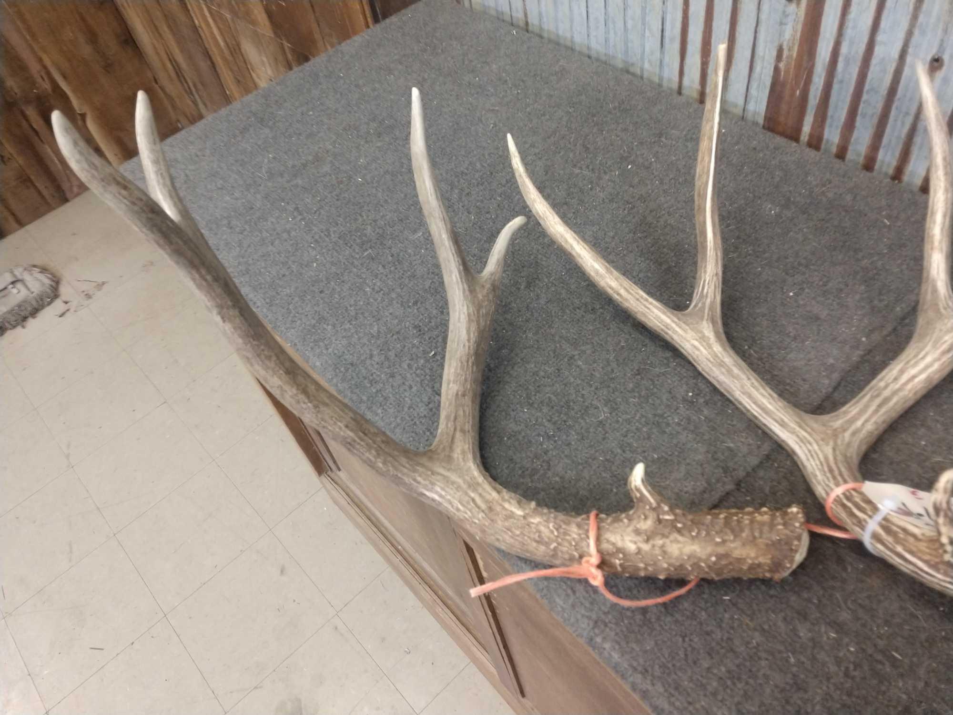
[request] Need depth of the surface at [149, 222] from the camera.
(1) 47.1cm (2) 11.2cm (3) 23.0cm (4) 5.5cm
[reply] (1)
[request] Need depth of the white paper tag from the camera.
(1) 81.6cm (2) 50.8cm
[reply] (2)
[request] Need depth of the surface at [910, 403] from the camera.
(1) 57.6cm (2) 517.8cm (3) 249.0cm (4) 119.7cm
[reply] (1)
